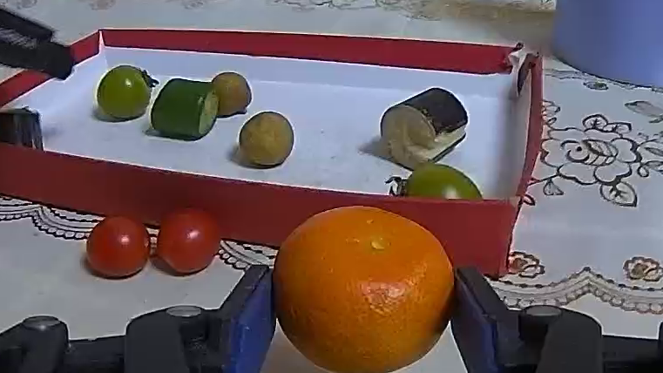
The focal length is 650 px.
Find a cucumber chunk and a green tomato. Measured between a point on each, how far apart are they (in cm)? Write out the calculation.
Cucumber chunk: at (184, 108), depth: about 35.6 cm
Green tomato: at (122, 91), depth: about 38.1 cm
Difference in the image plane: about 4.9 cm
Depth difference = 38.1 - 35.6 = 2.5 cm
Straight-line distance = sqrt(difference in the image plane^2 + depth difference^2) = sqrt(4.9^2 + 2.5^2) = 5.5 cm
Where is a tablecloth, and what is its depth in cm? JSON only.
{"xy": [632, 172], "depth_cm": 33.0}
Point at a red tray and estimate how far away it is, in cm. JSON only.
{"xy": [231, 210], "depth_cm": 26.6}
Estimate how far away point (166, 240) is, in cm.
25.2
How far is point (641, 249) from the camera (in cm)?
26.5
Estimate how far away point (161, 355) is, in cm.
8.2
